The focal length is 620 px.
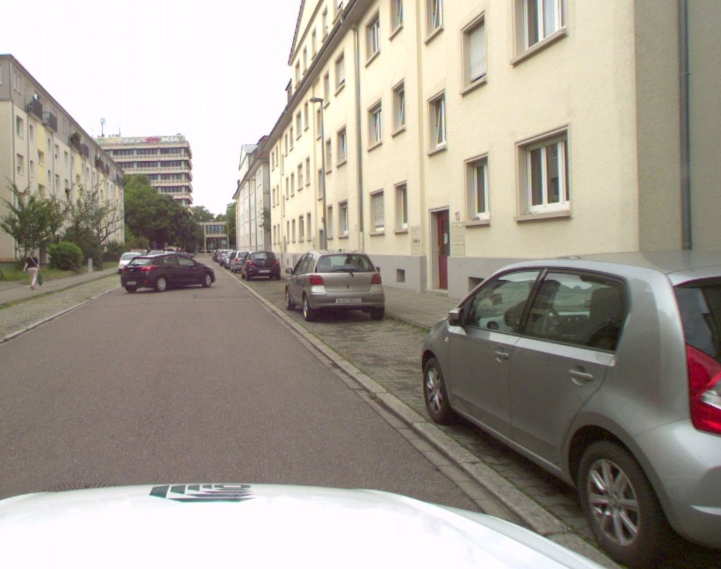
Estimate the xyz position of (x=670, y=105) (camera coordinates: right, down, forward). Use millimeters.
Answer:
(4201, -2565, 10220)

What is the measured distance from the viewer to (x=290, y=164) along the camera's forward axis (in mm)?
42125

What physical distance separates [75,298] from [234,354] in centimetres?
1375

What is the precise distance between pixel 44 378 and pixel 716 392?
654 cm

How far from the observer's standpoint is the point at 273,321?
1321 centimetres

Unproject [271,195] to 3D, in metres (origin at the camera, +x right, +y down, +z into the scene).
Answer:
(-7.84, -7.53, 52.83)

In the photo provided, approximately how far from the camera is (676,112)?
10.3 m

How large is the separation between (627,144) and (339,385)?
600cm

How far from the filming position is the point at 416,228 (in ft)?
62.1

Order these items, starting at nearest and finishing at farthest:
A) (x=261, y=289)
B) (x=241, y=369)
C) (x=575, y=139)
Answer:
(x=241, y=369) → (x=575, y=139) → (x=261, y=289)

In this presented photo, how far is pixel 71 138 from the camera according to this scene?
56.5 m

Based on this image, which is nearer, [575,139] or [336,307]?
[575,139]

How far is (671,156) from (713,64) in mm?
1454

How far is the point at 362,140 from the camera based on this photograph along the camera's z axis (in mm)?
24190

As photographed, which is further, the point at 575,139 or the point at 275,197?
the point at 275,197

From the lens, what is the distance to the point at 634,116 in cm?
1018

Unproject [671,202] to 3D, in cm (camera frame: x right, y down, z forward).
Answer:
(422, -119, 1034)

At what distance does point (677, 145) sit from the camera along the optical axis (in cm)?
1029

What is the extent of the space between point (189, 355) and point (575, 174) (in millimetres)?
7127

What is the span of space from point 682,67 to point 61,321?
12140 millimetres

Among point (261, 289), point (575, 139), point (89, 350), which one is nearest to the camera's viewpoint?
point (89, 350)

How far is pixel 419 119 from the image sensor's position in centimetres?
1846

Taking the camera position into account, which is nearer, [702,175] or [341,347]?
[341,347]
